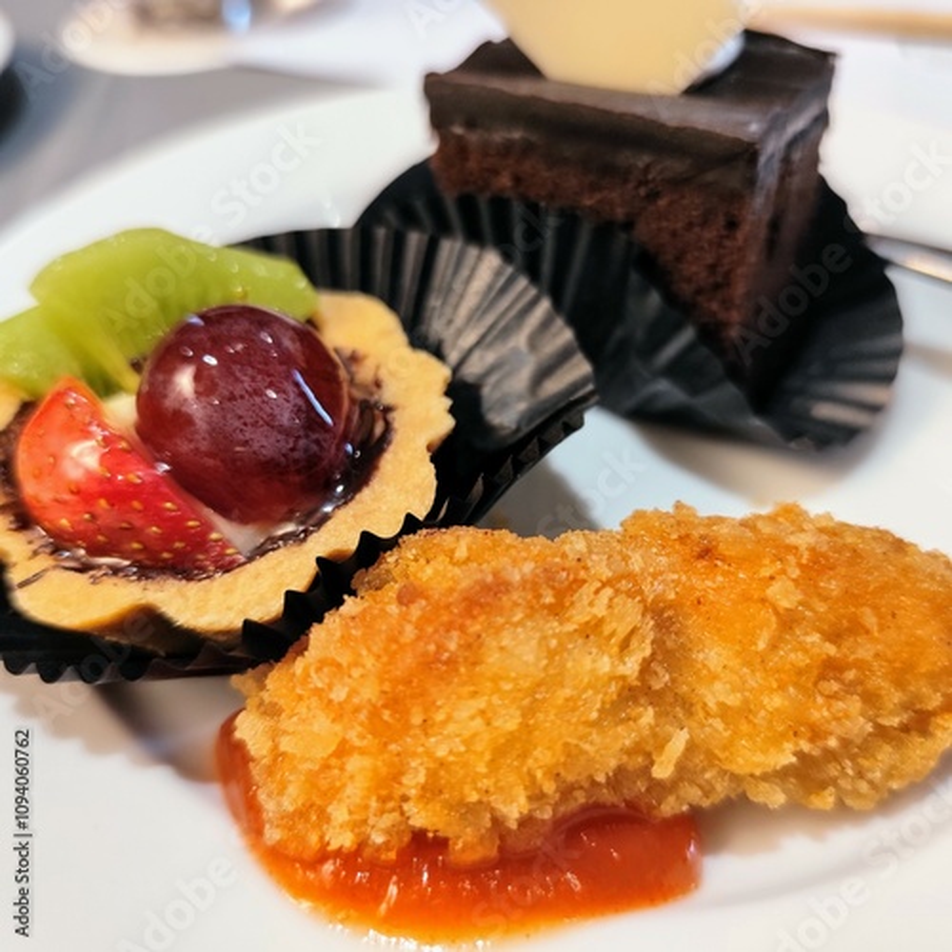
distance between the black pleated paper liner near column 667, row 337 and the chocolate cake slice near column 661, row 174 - 2.0 cm
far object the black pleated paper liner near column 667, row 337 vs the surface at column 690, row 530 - the black pleated paper liner near column 667, row 337
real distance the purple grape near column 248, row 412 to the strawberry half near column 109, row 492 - 1.6 cm
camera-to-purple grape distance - 16.1 cm
